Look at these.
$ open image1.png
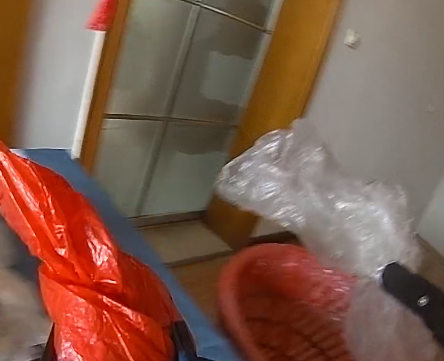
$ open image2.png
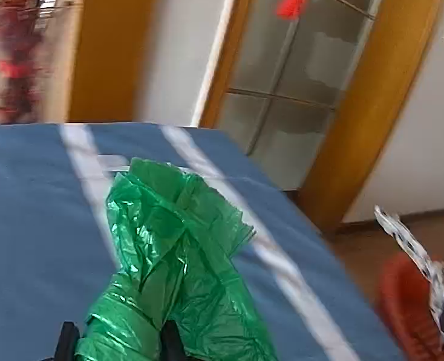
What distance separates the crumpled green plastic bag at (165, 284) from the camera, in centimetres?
11.3 centimeters
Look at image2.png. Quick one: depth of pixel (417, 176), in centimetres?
211.2 centimeters
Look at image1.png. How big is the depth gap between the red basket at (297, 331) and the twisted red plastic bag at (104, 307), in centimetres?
45.8 centimeters
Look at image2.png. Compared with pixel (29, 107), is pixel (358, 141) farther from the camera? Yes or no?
yes
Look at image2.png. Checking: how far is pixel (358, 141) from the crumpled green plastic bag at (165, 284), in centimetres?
173.6 centimeters
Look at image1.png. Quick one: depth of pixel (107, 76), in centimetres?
93.2 centimeters
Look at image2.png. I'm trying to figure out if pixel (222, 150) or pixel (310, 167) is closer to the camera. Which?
pixel (222, 150)
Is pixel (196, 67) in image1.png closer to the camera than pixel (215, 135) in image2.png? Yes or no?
no
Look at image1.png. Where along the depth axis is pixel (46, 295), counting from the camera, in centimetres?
9.6 centimeters
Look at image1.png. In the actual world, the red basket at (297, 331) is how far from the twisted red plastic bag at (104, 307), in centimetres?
52.3 centimeters
